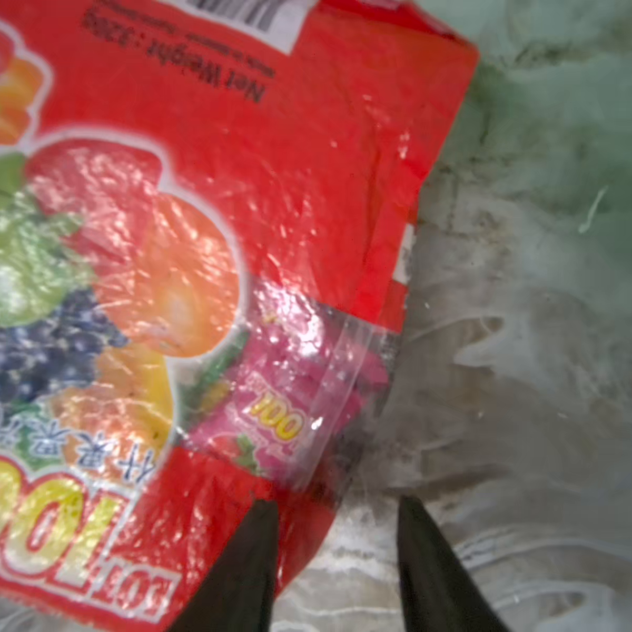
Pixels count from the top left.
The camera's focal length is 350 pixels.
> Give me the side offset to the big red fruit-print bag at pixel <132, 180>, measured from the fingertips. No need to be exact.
Maybe 5 centimetres left.
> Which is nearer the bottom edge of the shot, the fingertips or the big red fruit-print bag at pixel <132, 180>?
The fingertips are nearer the bottom of the shot than the big red fruit-print bag at pixel <132, 180>.
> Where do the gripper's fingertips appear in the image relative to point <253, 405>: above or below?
In the image, the gripper's fingertips are below point <253, 405>.
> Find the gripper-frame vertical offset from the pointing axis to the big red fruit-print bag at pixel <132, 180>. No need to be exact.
Shift 8 centimetres up.
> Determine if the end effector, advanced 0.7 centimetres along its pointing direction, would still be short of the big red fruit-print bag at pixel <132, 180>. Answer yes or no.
Yes
